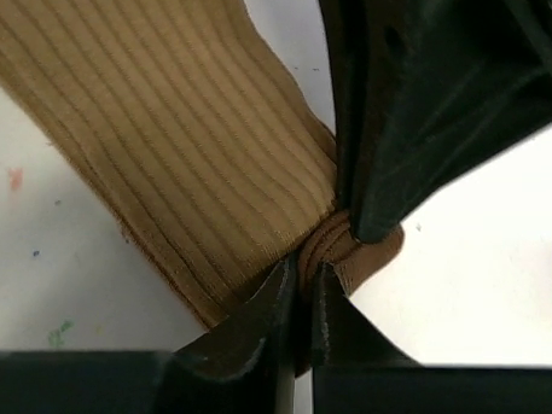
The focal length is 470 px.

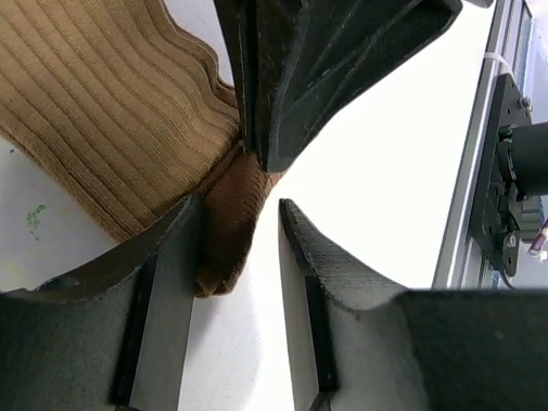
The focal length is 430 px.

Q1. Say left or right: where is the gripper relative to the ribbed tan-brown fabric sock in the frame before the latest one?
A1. Right.

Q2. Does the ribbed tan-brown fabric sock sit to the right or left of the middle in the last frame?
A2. Left.

